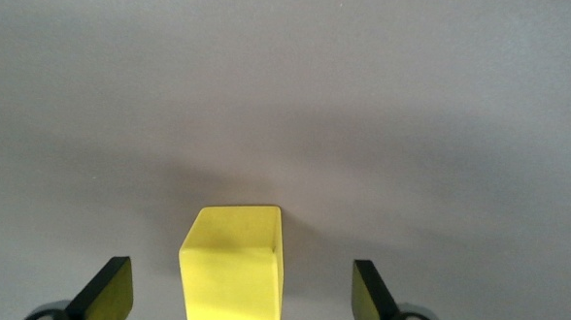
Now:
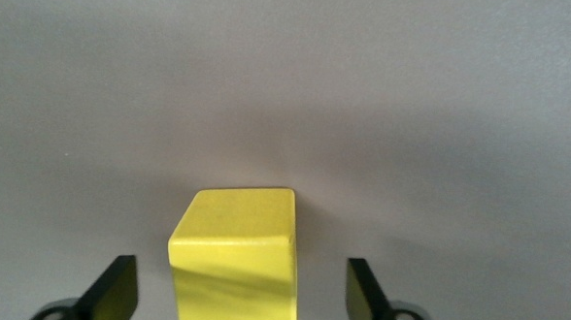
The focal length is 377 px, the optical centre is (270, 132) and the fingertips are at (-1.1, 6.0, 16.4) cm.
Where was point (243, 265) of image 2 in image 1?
[237, 269]
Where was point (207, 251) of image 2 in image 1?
[209, 259]
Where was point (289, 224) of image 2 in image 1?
[274, 237]
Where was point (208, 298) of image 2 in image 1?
[210, 295]
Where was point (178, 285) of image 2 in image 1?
[186, 285]
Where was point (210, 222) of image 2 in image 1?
[212, 235]
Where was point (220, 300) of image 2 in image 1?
[220, 297]
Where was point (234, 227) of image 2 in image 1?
[231, 239]
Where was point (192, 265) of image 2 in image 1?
[198, 270]
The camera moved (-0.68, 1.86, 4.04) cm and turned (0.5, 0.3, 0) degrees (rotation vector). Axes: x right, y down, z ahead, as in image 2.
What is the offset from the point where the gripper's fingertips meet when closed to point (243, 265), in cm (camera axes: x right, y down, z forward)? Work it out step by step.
Same point in image 1: (237, 269)
Lens distortion: small
Corrected for the turn = (237, 269) rotated by (-0.5, -0.3, 0) degrees = (235, 273)
Parallax in x = 235 - 243 = -8 px, too small to triangulate
Depth by eye ≈ 14.4 cm
Right of the camera = (x - centre x) · depth / focal length = (243 - 270) · 14.4 / 377 = -1.0 cm
Down from the camera = (y - centre y) · depth / focal length = (265 - 132) · 14.4 / 377 = 5.1 cm
From the fingertips = (right, down, depth) - fingertips = (-1.0, 5.1, 14.4) - (-1.1, 6.0, 16.4) = (0.1, -0.9, -2.0) cm
Would the fingertips close on that exact spot? maybe
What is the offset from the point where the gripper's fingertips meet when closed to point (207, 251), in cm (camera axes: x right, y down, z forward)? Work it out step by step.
Same point in image 1: (209, 259)
Lens distortion: small
Corrected for the turn = (209, 259) rotated by (-0.5, -0.3, 0) degrees = (207, 263)
Parallax in y = 263 - 251 = 12 px
Pixels from centre = 263 - 132 = 131 px
Depth = (focal length · move down - pixels from centre · move ahead) / parallax = (377 · 1.86 - 131 · 4.04) / 12 = (701.22 - 529.24) / 12 = 171.98 / 12 = 14.3 cm
Right of the camera = (x - centre x) · depth / focal length = (207 - 270) · 14.3 / 377 = -2.4 cm
Down from the camera = (y - centre y) · depth / focal length = (251 - 132) · 14.3 / 377 = 4.5 cm
From the fingertips = (right, down, depth) - fingertips = (-2.4, 4.5, 14.3) - (-1.1, 6.0, 16.4) = (-1.3, -1.5, -2.1) cm
Would the fingertips close on that exact spot? maybe
